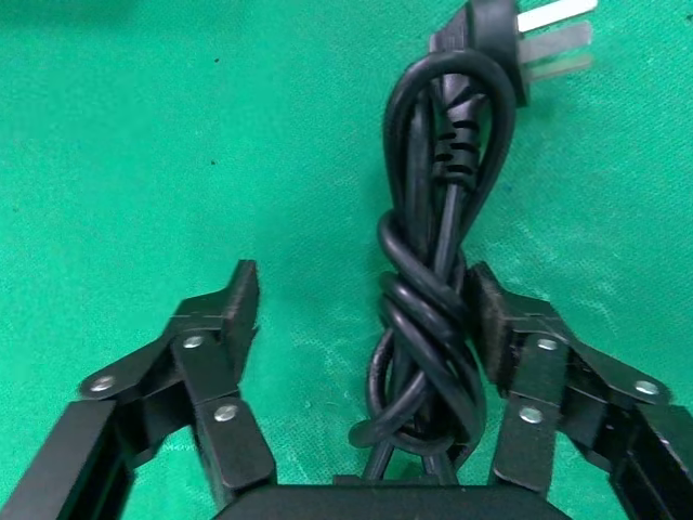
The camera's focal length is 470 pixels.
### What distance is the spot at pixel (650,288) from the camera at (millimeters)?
173

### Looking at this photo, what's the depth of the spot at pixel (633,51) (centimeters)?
17.1

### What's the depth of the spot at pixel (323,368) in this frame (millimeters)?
186

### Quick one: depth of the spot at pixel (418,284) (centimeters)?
14.3

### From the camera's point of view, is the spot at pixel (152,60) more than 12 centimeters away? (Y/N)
Y

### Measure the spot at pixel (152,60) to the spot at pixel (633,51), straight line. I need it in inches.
7.2

